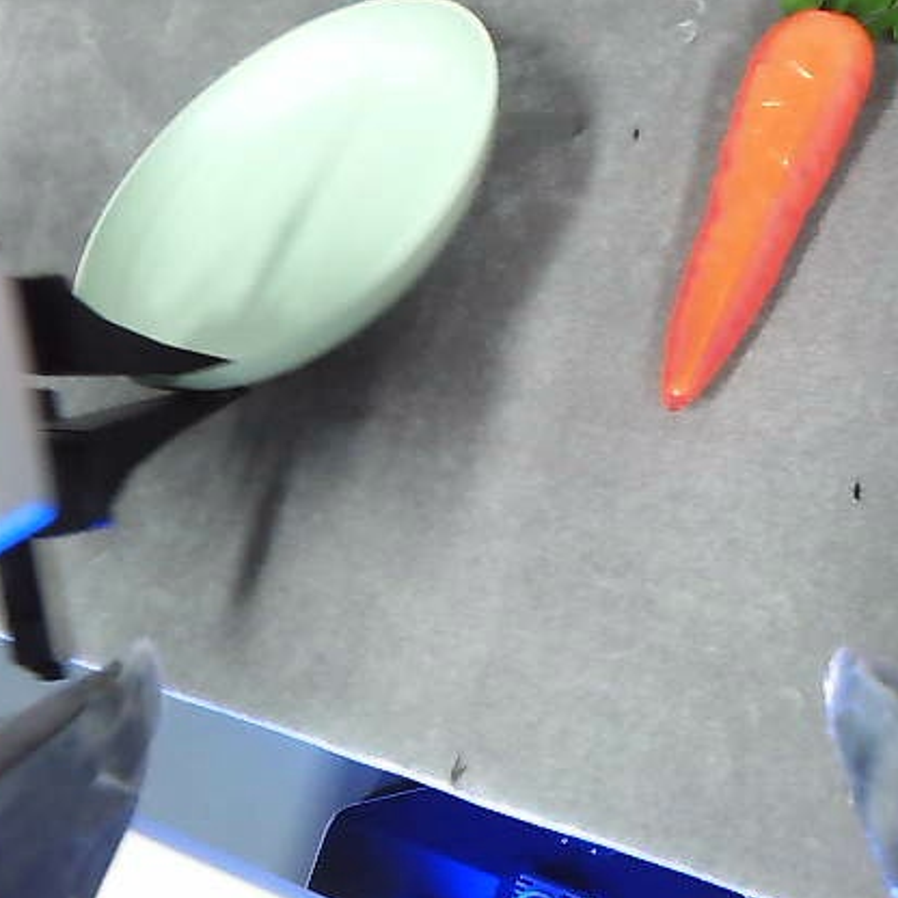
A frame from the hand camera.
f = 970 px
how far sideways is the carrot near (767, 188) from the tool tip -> right 8.7 cm
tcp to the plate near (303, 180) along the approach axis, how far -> 31.4 cm
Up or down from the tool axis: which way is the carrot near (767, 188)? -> up
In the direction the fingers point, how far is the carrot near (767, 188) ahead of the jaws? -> 21.7 cm
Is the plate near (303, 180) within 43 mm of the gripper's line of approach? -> no
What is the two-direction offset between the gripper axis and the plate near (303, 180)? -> left 8.3 cm, up 4.5 cm
